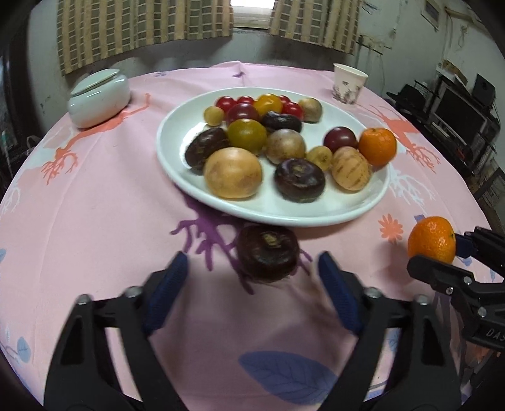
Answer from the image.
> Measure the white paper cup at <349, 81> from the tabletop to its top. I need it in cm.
7.4 cm.
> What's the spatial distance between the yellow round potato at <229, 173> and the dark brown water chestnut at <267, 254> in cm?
6.1 cm.
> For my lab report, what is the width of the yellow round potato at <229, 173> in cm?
4.4 cm.
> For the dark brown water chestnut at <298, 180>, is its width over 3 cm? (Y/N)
Y.
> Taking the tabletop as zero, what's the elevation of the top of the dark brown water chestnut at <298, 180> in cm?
2.6 cm.
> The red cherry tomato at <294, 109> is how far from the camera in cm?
23.3 cm.
